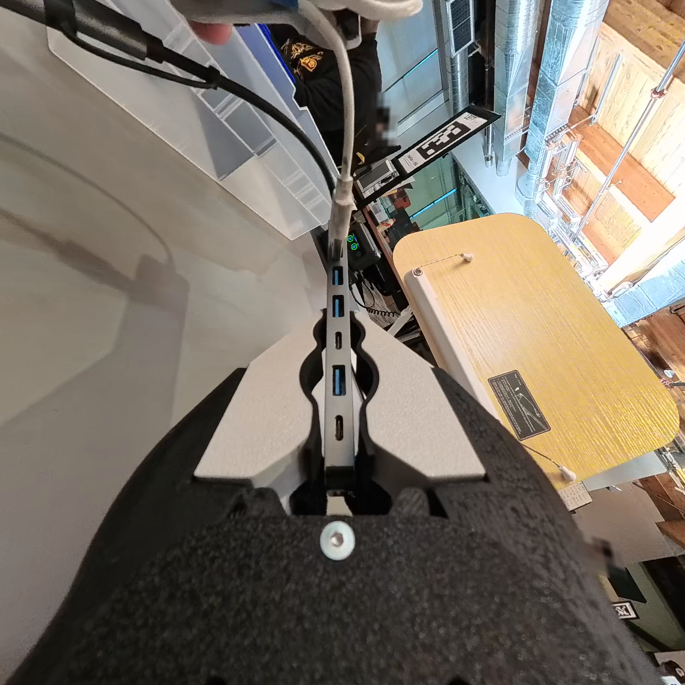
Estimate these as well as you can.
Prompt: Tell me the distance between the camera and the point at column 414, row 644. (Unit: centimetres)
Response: ~3.9 cm

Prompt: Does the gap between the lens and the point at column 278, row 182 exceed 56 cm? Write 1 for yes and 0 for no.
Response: 0

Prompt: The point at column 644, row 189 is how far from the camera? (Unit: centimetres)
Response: ~319.7 cm

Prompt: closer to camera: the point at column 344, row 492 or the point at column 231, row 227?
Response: The point at column 344, row 492

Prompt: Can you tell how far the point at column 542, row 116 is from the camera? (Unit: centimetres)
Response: ~334.2 cm

